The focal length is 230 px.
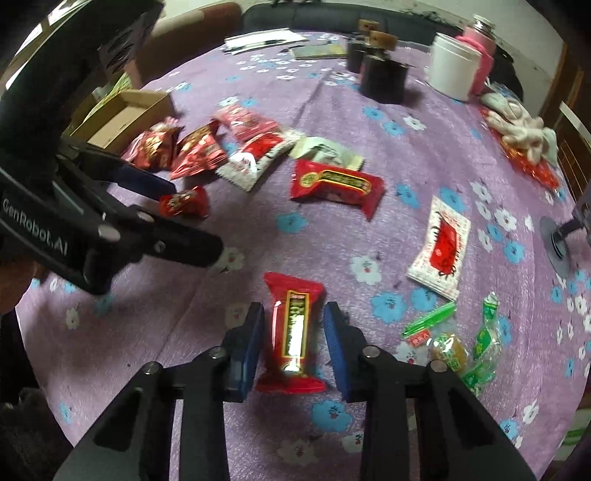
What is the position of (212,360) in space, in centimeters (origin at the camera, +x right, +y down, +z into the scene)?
(-2.9, 3.9, 7.0)

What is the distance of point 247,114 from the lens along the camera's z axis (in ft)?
0.609

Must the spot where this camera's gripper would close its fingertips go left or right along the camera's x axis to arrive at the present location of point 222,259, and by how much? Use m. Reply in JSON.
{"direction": "left", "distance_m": 0.048}

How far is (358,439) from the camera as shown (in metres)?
0.089

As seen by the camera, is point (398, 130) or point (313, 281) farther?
point (398, 130)

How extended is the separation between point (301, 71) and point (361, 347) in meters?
0.366

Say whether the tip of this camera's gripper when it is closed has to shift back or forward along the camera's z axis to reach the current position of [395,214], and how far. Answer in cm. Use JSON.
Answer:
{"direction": "forward", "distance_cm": 2.2}

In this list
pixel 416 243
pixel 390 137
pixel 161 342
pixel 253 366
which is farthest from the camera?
pixel 390 137

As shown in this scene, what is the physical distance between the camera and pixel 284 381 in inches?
3.80

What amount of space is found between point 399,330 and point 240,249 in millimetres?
113

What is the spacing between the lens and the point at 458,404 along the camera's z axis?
0.045m

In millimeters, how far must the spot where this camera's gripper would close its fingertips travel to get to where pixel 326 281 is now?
25

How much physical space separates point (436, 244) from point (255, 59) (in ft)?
1.496

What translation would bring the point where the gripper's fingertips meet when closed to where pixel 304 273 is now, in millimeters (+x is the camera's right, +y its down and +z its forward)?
(5, -22, 9)

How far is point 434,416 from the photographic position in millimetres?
44

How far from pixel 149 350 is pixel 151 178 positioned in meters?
0.127

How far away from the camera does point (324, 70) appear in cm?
27.4

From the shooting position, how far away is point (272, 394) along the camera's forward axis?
10.7cm

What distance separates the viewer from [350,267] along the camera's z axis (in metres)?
0.138

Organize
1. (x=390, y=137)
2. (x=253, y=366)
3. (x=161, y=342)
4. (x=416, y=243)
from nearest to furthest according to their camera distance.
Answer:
1. (x=253, y=366)
2. (x=161, y=342)
3. (x=416, y=243)
4. (x=390, y=137)

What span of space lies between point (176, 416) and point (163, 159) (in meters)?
0.214

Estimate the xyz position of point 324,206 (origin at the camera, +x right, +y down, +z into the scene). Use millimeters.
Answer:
(22, -30, 158)

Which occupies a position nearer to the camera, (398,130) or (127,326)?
(127,326)

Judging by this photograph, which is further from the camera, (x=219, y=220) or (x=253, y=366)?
(x=219, y=220)

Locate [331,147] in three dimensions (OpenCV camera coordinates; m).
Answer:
(0.029, -0.079, 0.162)

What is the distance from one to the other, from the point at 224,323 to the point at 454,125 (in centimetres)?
30.3

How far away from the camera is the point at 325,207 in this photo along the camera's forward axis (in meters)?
0.158
